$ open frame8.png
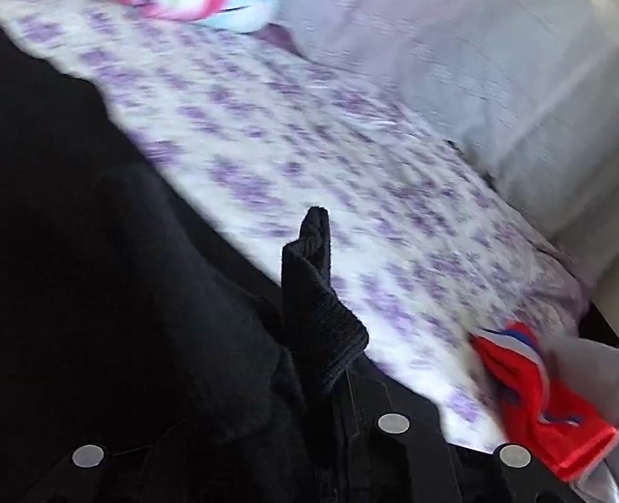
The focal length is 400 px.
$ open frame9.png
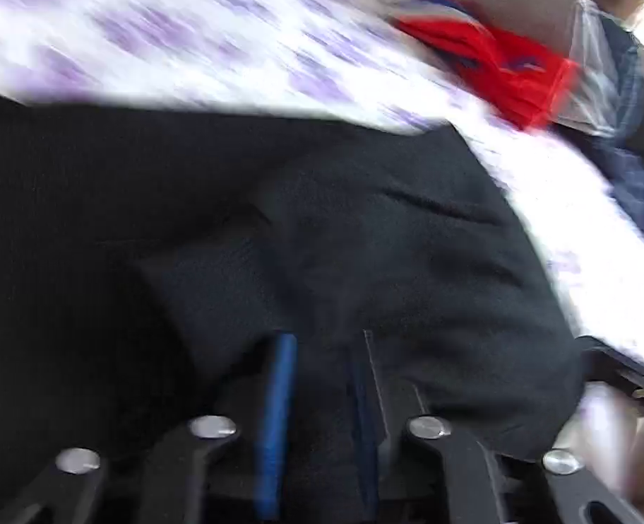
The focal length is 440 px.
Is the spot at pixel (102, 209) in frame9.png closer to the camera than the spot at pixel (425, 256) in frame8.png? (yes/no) yes
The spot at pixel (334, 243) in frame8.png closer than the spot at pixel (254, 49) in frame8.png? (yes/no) yes
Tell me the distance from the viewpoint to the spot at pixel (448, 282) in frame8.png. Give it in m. 0.587
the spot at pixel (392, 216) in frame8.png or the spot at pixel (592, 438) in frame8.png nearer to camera spot at pixel (592, 438) in frame8.png
